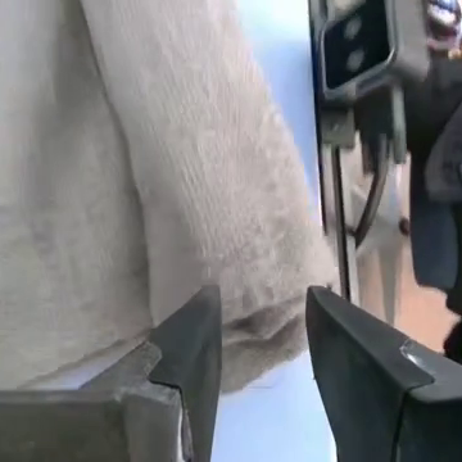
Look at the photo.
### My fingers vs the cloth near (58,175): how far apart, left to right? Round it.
Left 0.07 m

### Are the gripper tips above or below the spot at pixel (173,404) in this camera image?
Above

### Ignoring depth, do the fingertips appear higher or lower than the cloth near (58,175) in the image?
Lower

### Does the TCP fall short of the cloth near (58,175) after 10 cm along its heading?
No

